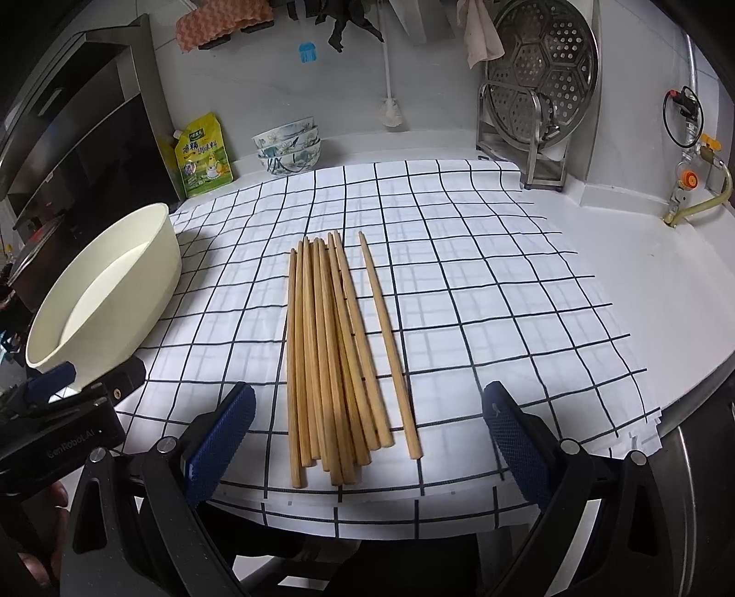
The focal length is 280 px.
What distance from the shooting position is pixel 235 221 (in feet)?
1.216

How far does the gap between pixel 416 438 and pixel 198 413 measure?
0.160 m

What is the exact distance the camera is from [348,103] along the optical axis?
1.467ft

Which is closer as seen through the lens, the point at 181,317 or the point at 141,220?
the point at 181,317

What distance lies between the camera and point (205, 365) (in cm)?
20.7

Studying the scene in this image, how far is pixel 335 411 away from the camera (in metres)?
0.167

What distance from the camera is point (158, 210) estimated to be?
11.51 inches

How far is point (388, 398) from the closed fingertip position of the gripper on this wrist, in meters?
0.054

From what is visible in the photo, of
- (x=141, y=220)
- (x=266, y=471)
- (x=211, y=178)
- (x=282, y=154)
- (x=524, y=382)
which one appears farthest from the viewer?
(x=211, y=178)

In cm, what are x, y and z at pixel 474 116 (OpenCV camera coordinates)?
(22.4, -42.0, 46.4)

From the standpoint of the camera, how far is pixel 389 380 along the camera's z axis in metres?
0.187

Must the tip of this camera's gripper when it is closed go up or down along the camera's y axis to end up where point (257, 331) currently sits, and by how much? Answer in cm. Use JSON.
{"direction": "up", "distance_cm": 2.1}

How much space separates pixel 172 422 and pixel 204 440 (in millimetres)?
152

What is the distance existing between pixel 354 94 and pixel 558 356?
55.7 cm

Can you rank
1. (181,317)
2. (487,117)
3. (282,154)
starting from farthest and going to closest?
(487,117), (282,154), (181,317)

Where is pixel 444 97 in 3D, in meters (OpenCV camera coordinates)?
(0.154, -0.441, 0.436)

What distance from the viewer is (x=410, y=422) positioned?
163 mm

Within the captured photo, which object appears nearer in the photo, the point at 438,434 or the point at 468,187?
the point at 438,434

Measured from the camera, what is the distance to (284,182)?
1.317ft

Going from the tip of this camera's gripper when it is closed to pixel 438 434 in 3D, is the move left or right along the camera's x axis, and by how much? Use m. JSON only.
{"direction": "right", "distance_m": 0.041}

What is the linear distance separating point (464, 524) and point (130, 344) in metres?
0.317

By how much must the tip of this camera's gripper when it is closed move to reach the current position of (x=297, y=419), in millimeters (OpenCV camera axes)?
(-48, 33, 42)

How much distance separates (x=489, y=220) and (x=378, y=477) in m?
0.297

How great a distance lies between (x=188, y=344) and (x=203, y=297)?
0.209ft

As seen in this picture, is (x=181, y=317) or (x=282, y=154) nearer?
(x=181, y=317)

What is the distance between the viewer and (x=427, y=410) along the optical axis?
169mm

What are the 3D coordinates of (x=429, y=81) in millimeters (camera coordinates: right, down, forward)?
(119, -460, 410)
